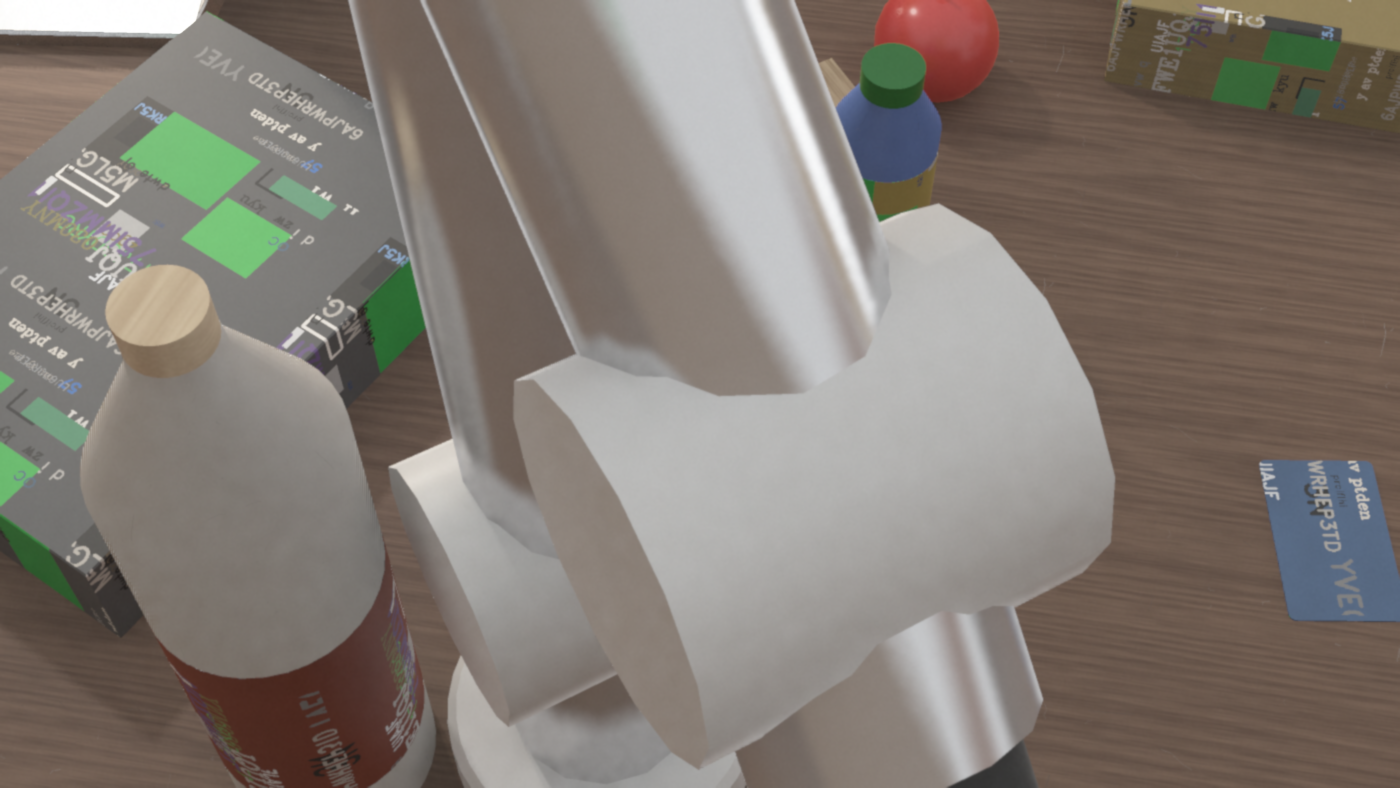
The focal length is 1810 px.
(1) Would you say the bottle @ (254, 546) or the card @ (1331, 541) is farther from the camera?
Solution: The card
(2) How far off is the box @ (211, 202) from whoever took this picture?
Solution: 88.4 centimetres
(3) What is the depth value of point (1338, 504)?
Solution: 85.2 centimetres
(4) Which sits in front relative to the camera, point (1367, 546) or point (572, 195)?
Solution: Point (572, 195)
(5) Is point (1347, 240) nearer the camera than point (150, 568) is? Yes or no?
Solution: No
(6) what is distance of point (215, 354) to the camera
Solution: 53.9 centimetres
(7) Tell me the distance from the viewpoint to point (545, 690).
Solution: 60.8 centimetres
